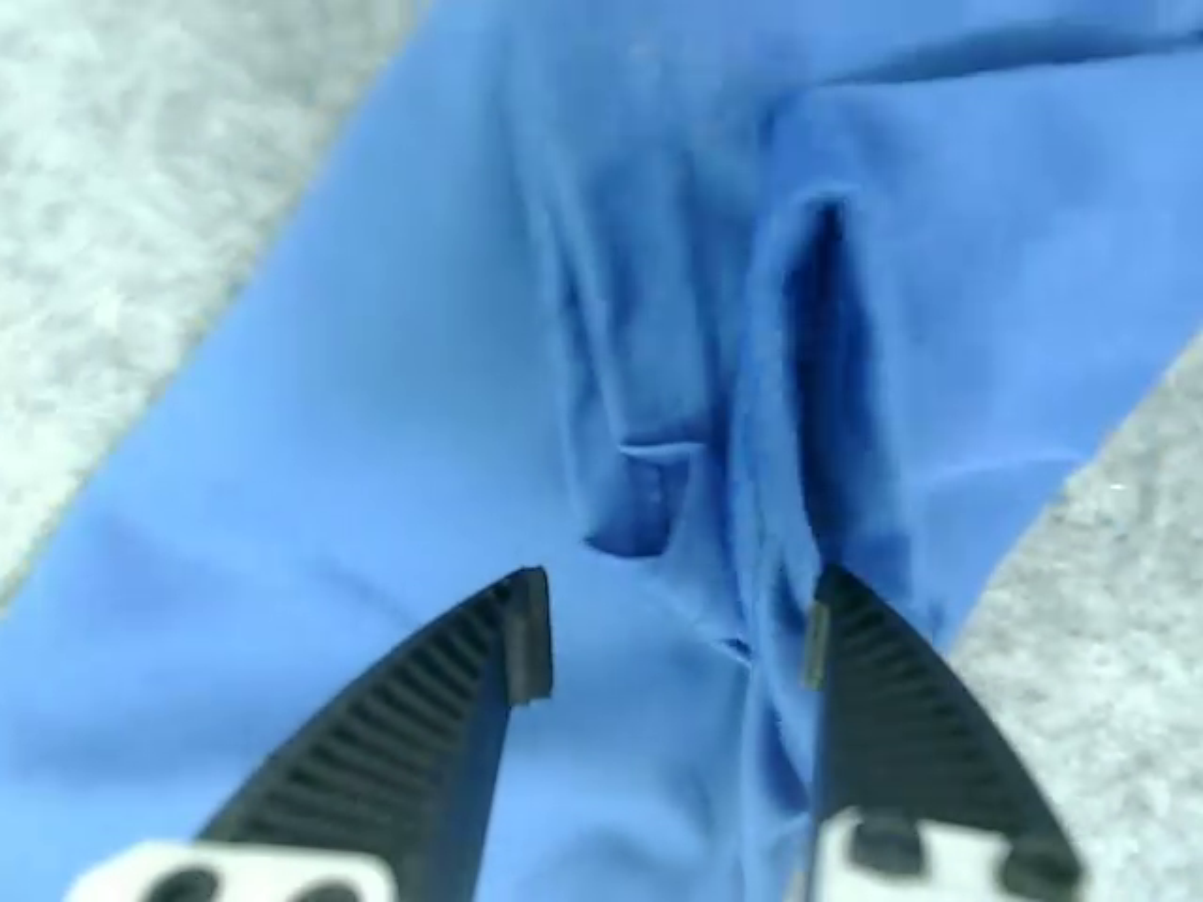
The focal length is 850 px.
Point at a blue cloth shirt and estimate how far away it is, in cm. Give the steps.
Pixel: (378, 468)
Edges: (117, 451), (1093, 451)
Span in the image = 1093 − 117 = 976 px
Physical span ≈ 16.8 cm
Distance from the camera = focal length × physical span / span in the image = 850 × 16.8 / 976 = 14.6 cm
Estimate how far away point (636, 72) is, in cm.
13.0
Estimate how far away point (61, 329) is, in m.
0.146
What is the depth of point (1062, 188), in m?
0.124
